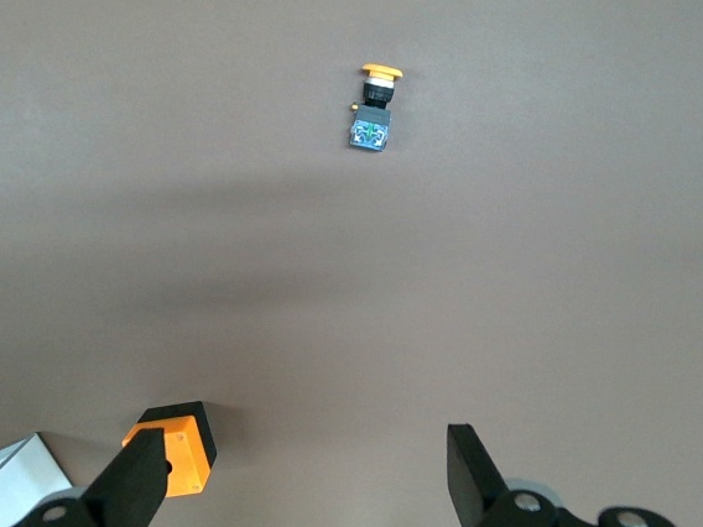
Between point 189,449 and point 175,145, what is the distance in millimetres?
322

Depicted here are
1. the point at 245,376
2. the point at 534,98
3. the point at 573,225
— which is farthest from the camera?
the point at 245,376

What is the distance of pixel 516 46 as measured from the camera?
460 mm

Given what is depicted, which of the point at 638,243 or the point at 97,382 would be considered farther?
the point at 97,382

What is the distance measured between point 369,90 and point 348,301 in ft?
0.719

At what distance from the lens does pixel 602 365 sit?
545mm

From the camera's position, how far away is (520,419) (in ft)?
1.848

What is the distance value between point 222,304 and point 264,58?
0.858ft

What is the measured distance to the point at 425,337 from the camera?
1.763 feet

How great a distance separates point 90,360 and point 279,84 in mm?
379

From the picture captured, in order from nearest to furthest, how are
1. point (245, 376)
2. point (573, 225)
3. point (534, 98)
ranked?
point (534, 98) → point (573, 225) → point (245, 376)

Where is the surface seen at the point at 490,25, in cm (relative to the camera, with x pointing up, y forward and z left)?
(22.7, 45.6, -13.3)

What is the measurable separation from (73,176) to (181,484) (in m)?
0.351

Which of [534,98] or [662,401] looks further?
[662,401]

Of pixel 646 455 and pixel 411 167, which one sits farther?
pixel 646 455

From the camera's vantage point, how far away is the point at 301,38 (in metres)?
0.459

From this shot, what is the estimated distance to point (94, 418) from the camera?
566mm

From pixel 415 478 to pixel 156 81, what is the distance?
21.00 inches

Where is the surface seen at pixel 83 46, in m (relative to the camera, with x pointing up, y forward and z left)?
(0.215, 0.460, 0.265)

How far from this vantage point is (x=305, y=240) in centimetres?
51.0

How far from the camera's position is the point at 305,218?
0.504m

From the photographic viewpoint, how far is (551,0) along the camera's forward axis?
450 millimetres

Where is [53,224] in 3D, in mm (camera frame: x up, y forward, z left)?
(42, 506, 322)
